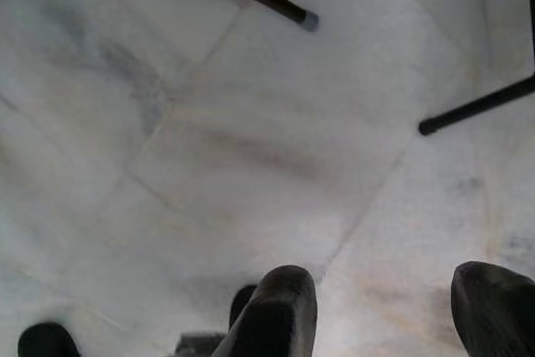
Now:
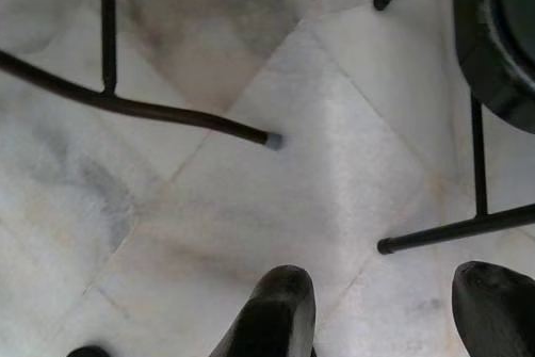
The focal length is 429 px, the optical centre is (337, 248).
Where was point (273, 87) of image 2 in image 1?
out of view
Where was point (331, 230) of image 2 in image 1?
[371, 113]
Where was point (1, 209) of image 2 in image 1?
[16, 95]
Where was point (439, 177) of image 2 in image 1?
[473, 60]
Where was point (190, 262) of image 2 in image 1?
[229, 148]
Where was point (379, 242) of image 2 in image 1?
[421, 122]
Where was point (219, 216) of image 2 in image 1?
[256, 101]
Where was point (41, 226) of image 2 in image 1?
[64, 113]
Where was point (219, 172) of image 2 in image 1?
[252, 54]
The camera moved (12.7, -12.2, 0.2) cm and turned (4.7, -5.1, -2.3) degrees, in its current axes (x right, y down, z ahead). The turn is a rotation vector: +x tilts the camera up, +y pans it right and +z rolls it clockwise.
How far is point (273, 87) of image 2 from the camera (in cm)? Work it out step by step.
Same point in image 1: out of view, so can't triangulate
Estimated depth ~ 68.5 cm
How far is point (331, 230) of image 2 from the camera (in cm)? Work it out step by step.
Same point in image 1: (371, 113)
Lens distortion: small
Corrected for the turn = (371, 113) rotated by (-4.7, 5.1, 2.3) degrees = (413, 152)
Disparity in x = 413 - 331 = 82 px
Pixels from centre = 413 - 337 = 76 px
Depth = (focal length * move right - pixels from centre * move ahead) / disparity = (429 * 12.7 - 76 * 0.2) / 82 = (5448.3 - 15.2) / 82 = 5433.1 / 82 = 66.3 cm
